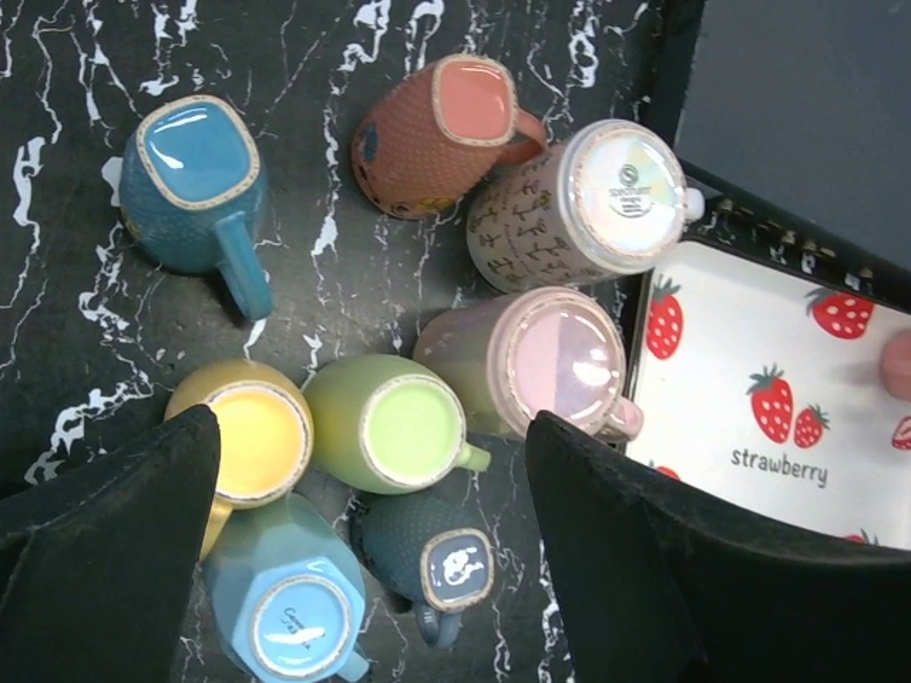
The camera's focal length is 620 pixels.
Making a two-panel strip of the brown mug seen at (437, 128) and the yellow mug seen at (244, 436) arranged as they are in the photo, which panel goes on the right, the yellow mug seen at (244, 436) or the brown mug seen at (437, 128)?
The brown mug
A vertical partition drawn in the image halfway between the yellow mug seen at (244, 436) and the brown mug seen at (437, 128) splits the picture in two. Which part holds the brown mug seen at (437, 128): left or right?
Right
If someone viewed this photo upside down, would the green mug seen at (393, 427) look lower than the white patterned mug seen at (580, 199) to them?
No
If you read the image row by row starting at the top edge, which of the green mug seen at (393, 427) or the light blue mug seen at (286, 605) comes up first?
The green mug
Treated as a south-up map, would the light blue mug seen at (286, 605) lie to the north of the teal mug seen at (192, 178)?
Yes
If I want to set a napkin beside the lilac mug seen at (544, 364) on the side away from the light blue mug seen at (286, 605), which side of the lilac mug seen at (544, 364) is that in the image, right or left?
Right
